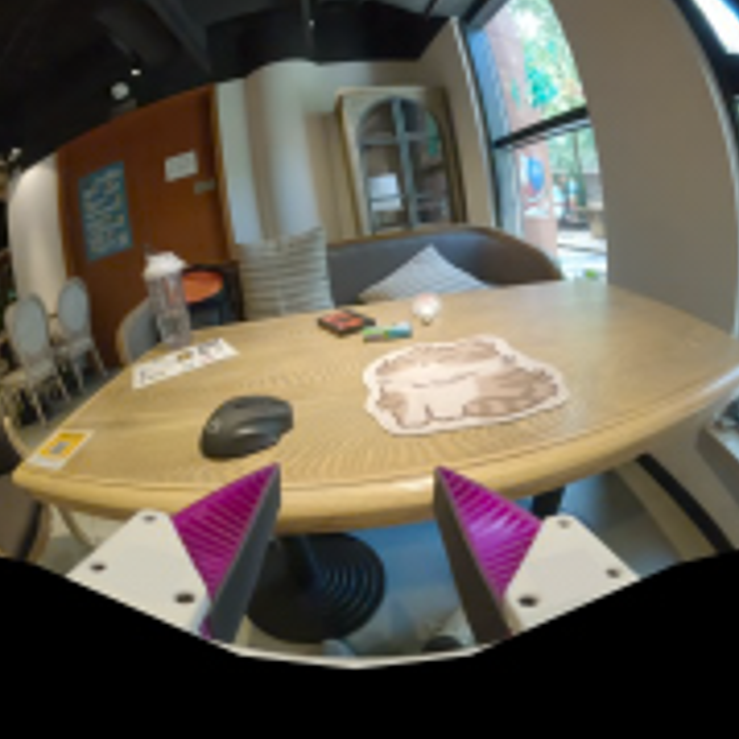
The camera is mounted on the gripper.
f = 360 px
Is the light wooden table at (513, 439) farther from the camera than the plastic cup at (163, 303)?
nope
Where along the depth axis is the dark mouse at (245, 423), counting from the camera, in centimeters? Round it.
37 centimeters
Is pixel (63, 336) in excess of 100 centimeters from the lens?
yep
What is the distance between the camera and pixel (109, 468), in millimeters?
341 millimeters
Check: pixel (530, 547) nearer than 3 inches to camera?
nope
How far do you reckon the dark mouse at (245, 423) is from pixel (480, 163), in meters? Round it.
2.47 meters
